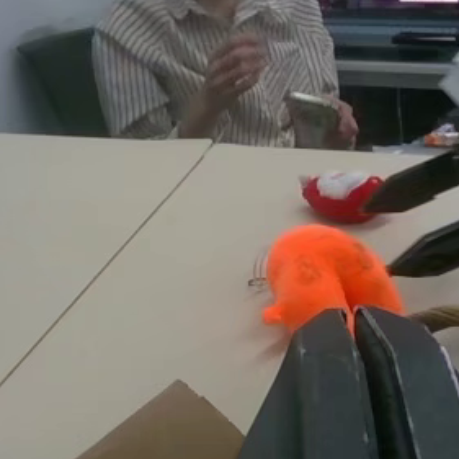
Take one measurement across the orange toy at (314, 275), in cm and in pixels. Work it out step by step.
Actual size ≈ 7.8 cm
Endpoints: (269, 281), (384, 268)
Size in pixels = √((384 − 269)² + (281 − 268)²) = 116 px
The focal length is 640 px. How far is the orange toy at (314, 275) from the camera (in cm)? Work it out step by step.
Distance = focal length × actual size ÷ size in pixels = 640 × 7.8 ÷ 116 = 43.0 cm
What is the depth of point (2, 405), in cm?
39.2
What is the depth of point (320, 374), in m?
0.073
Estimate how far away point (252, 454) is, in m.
0.068
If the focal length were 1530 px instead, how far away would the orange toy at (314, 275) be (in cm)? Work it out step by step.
Distance = focal length × actual size ÷ size in pixels = 1530 × 7.8 ÷ 116 = 102.9 cm
